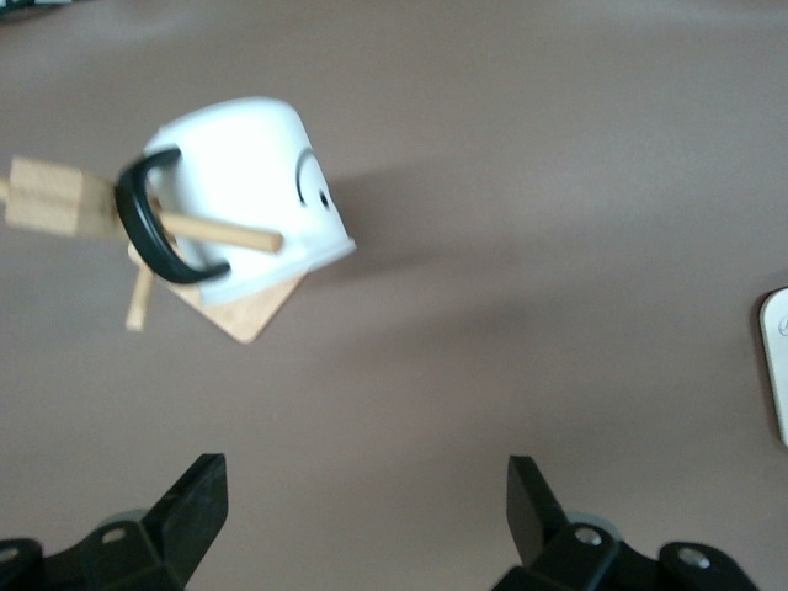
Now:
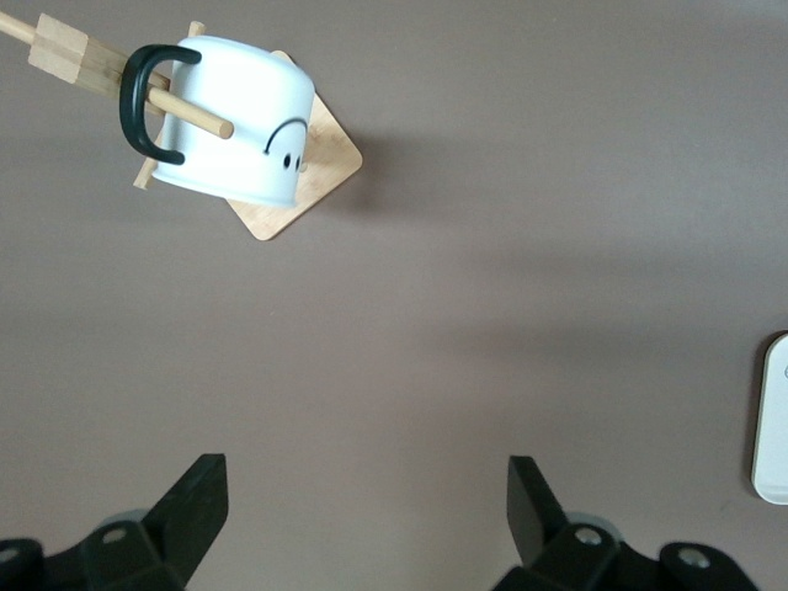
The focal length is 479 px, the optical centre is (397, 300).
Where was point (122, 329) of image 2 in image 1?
[102, 485]
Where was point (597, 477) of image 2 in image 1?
[647, 481]
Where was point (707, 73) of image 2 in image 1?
[635, 76]
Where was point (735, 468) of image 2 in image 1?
[764, 431]
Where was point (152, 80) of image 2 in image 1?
[151, 203]
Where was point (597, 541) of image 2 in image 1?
on the gripper
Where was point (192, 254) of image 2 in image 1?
[169, 376]
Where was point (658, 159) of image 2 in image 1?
[616, 162]
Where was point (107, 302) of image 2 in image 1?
[77, 459]
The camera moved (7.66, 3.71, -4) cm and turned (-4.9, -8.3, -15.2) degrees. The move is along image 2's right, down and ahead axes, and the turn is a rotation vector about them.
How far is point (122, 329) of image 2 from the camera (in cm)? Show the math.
In image 1: (102, 485)
Lens distortion: small
Corrected for the turn = (102, 485) rotated by (4.9, 8.3, 15.2) degrees = (166, 361)
Disparity in x = 166 - 122 = 44 px
Pixels from centre = 166 - 397 = -231 px
Depth = (focal length * move right - pixels from centre * move ahead) / disparity = (479 * 7.66 - (-231) * (-4)) / 44 = (3669.14 - 924) / 44 = 2745.14 / 44 = 62.4 cm
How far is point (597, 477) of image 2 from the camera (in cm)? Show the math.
In image 1: (647, 481)
Lens distortion: small
Corrected for the turn = (647, 481) rotated by (4.9, 8.3, 15.2) degrees = (675, 519)
Disparity in x = 675 - 597 = 78 px
Pixels from centre = 675 - 397 = 278 px
Depth = (focal length * move right - pixels from centre * move ahead) / disparity = (479 * 7.66 - 278 * (-4)) / 78 = (3669.14 - (-1112)) / 78 = 4781.14 / 78 = 61.3 cm
